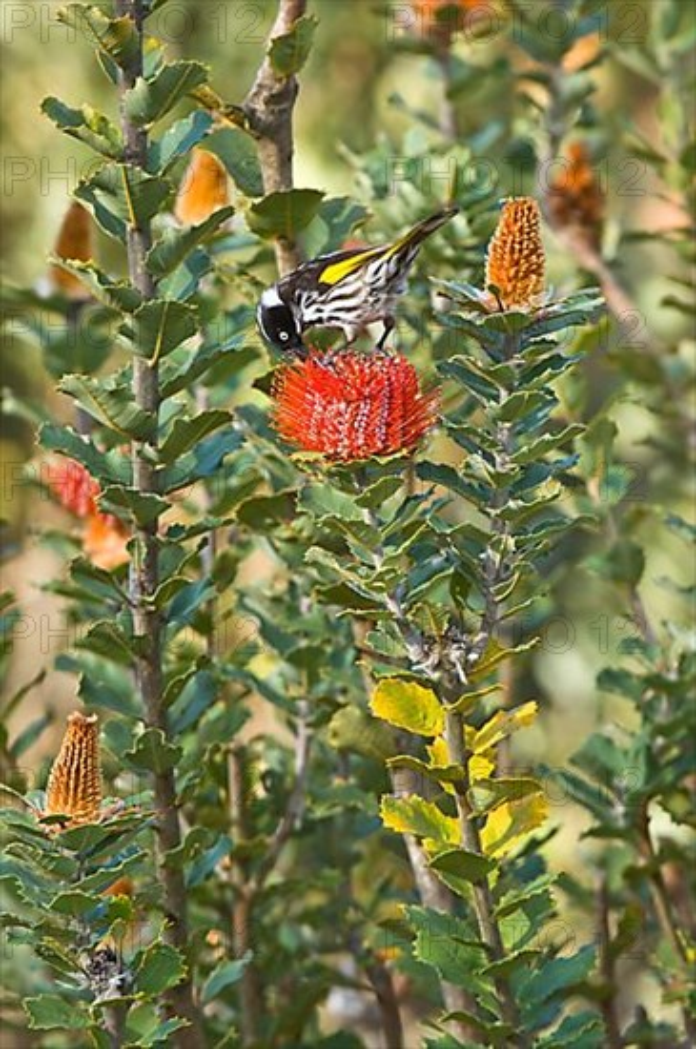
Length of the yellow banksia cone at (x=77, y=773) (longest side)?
0.07 m.
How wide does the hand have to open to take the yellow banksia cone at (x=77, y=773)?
0.03 m.
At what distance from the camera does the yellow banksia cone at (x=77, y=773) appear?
1.62 m.
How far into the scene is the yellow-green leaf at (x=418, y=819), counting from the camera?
1.68 m.
